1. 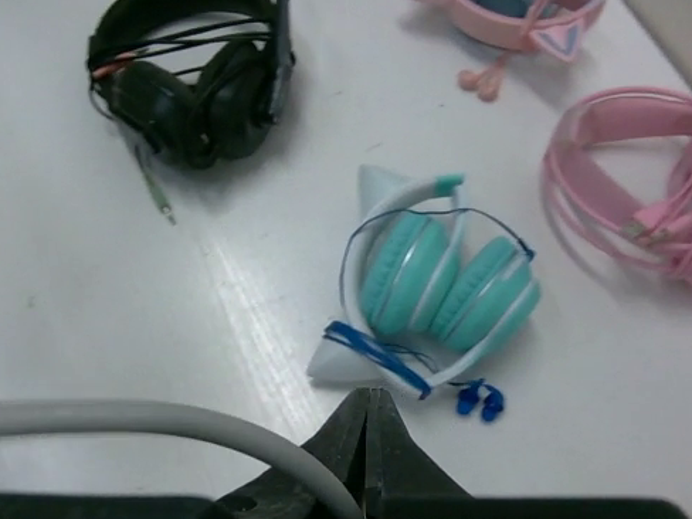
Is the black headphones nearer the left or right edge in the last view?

Left

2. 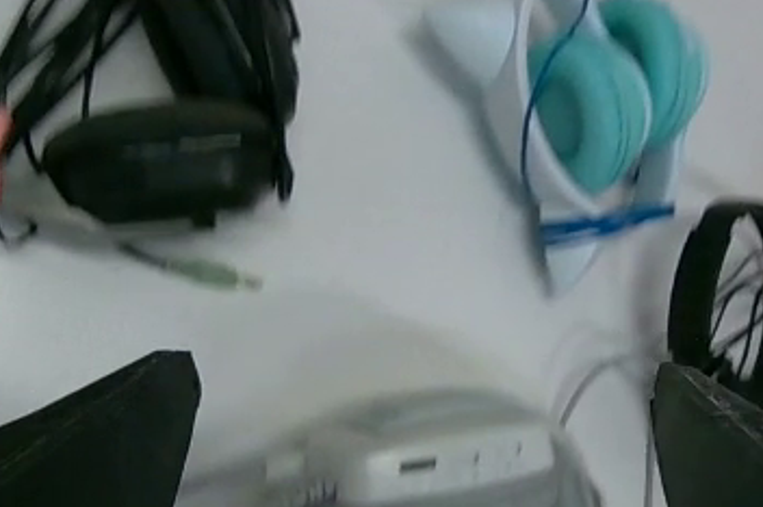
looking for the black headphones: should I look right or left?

Right

